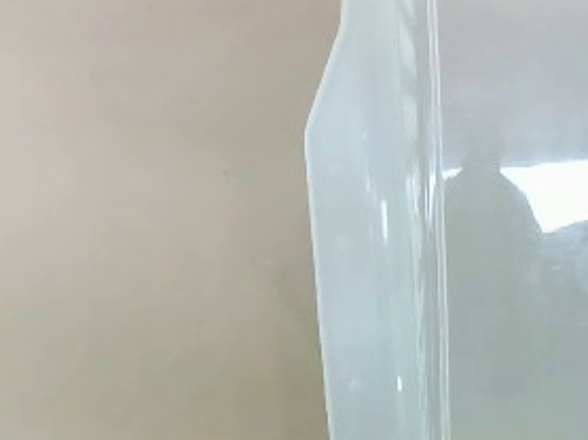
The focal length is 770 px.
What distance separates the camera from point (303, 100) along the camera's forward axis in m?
0.211

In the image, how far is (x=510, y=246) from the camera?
0.198 metres

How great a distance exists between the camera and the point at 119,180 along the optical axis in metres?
0.229

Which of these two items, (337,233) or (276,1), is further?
(276,1)

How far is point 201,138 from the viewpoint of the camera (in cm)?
22.0

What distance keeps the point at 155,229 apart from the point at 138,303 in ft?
0.081

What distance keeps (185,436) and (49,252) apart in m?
0.074

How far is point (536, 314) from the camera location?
20.0cm

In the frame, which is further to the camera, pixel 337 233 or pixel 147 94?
pixel 147 94

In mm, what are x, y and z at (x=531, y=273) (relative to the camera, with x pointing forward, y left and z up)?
(198, -64, -14)

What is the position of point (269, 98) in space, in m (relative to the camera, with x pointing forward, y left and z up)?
(0.213, 0.007, 0.034)

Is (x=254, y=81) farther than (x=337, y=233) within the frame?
Yes

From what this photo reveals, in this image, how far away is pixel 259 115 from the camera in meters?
0.215

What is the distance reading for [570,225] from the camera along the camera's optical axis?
0.637 feet

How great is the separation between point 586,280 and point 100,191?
0.144m

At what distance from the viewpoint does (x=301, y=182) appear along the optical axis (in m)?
0.215

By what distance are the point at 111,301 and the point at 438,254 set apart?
104mm

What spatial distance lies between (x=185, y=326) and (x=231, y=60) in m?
0.081

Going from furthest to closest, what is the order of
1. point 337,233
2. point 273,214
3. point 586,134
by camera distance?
point 273,214 → point 586,134 → point 337,233

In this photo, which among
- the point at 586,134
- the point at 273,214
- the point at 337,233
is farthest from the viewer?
the point at 273,214

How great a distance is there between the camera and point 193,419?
23.8 centimetres

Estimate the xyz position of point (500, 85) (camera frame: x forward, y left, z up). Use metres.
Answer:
(0.193, -0.053, 0.036)
